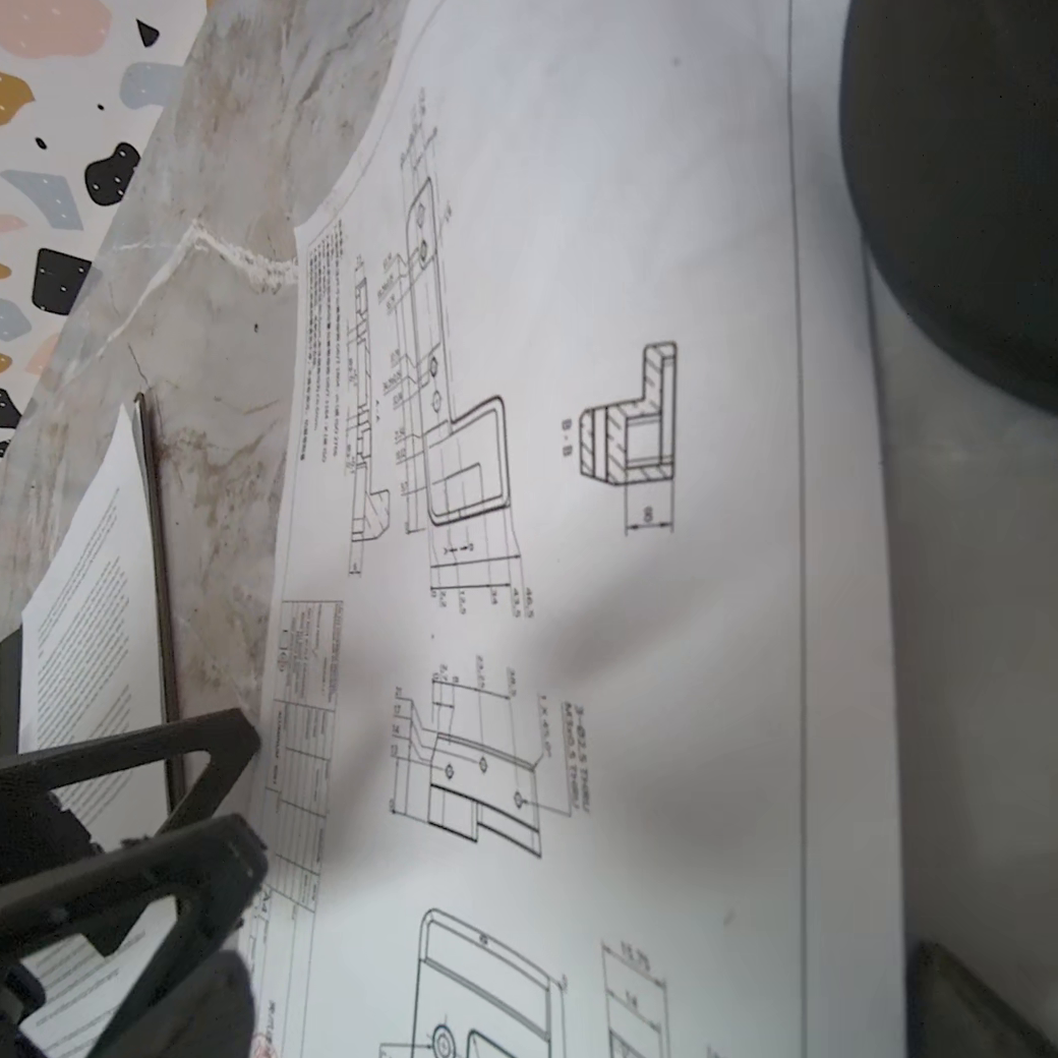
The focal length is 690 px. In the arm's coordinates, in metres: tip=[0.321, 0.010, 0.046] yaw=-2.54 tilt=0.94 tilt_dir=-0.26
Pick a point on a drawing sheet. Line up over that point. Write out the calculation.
Drawing sheet: pixel (569, 936)
Where the gripper would land: (681, 938)
Offset right in the image ≈ -0.027 m
Offset up in the image ≈ -0.004 m
Image right, in the arm's axes = (cos(yaw), sin(yaw)) = (cos(-2.54), sin(-2.54)) = (-0.824, -0.566)
Image up, in the arm's axes = (-sin(yaw), cos(yaw)) = (0.566, -0.824)
Move = offset right × image right + offset up × image up = -0.027 × (-0.824, -0.566) + (-0.004) × (0.566, -0.824) = (0.020, 0.019) m
Goal = tip + move = (0.321, 0.010) + (0.020, 0.019) = (0.341, 0.029) m
Distance to move = √(0.020² + 0.019²) = 0.028 m
Already lined up (within 0.02 m)? 0.028 ≥ 0.02, so no
